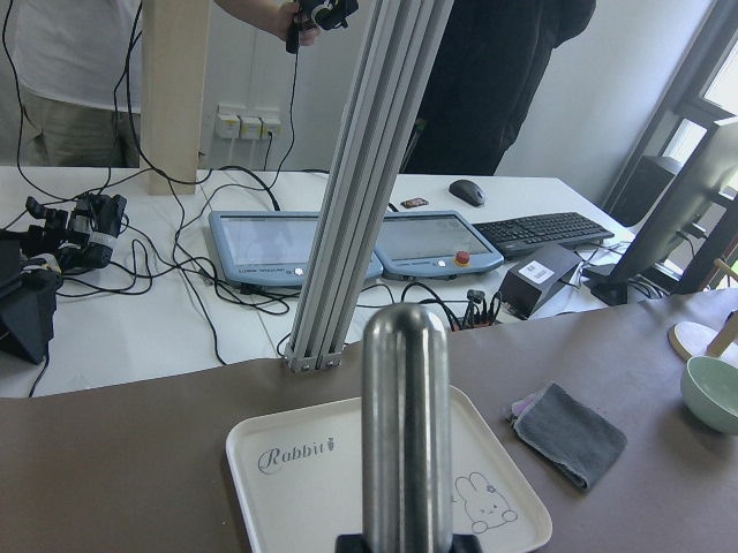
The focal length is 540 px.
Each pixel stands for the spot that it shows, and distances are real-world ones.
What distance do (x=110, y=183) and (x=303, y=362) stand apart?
66.5cm

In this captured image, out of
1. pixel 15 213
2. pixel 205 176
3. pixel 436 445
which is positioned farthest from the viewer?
pixel 205 176

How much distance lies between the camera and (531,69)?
1.586 metres

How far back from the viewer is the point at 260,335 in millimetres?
829

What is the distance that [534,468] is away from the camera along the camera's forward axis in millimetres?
637

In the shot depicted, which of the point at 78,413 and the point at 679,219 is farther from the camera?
the point at 679,219

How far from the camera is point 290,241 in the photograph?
102.8 centimetres

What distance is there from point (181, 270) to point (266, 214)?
0.226 m

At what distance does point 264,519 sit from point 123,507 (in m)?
0.125

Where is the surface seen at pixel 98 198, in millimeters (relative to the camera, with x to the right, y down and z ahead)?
(-421, -126, 833)

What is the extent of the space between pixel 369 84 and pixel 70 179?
0.787 metres

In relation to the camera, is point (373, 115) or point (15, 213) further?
point (15, 213)

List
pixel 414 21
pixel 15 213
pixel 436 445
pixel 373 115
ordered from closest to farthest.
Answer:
pixel 436 445
pixel 414 21
pixel 373 115
pixel 15 213

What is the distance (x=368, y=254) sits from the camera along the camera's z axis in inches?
23.29

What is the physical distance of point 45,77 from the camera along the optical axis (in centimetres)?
113.3

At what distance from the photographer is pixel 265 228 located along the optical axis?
3.413 feet

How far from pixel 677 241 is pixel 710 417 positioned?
0.520 m

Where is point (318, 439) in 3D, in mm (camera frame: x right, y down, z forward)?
(-56, 175, 588)

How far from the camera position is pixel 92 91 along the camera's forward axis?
46.14 inches

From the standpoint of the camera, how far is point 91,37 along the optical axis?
1.102 meters

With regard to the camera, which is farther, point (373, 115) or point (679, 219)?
point (679, 219)

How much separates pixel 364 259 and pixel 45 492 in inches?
14.63

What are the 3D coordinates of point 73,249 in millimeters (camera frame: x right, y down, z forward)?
(-446, -46, 807)
